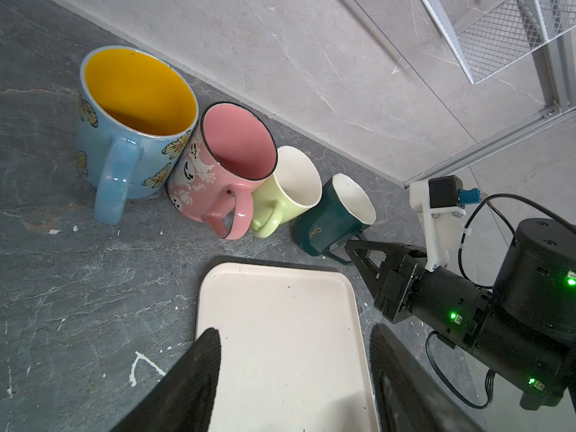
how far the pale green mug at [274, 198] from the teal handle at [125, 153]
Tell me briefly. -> It comes to 5.9 in.
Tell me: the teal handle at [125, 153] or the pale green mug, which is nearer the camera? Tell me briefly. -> I'd say the teal handle.
